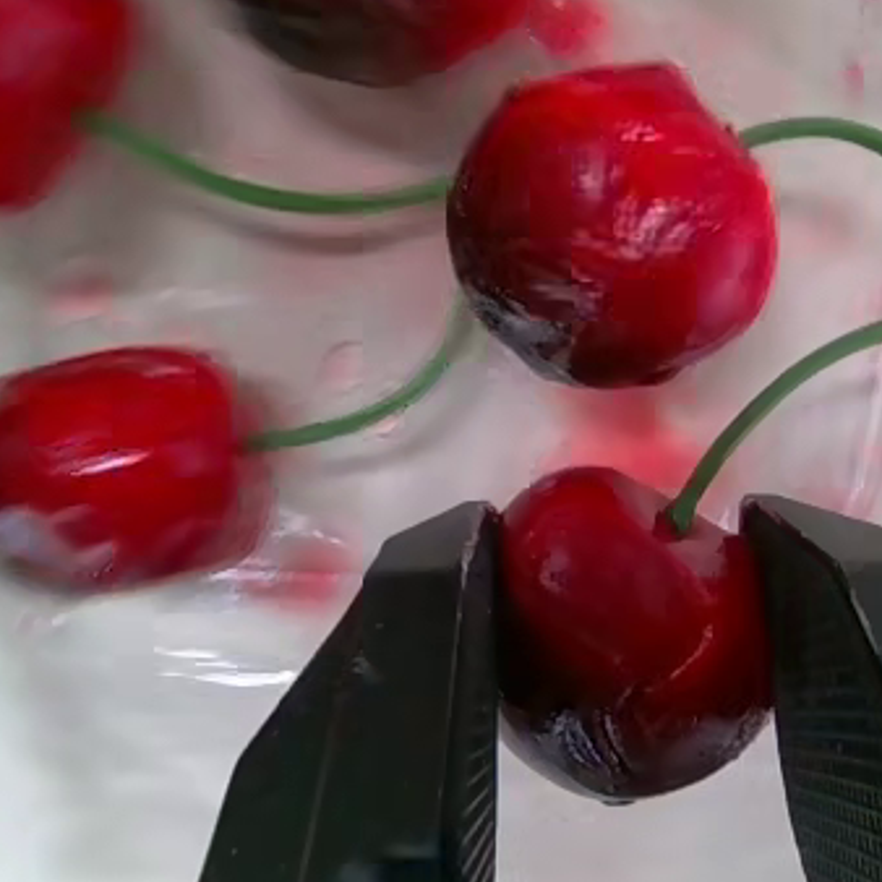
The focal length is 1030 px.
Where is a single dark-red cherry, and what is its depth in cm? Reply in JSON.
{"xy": [632, 643], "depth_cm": 8.6}
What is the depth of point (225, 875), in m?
0.06
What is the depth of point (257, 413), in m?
0.12
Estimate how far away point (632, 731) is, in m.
0.09
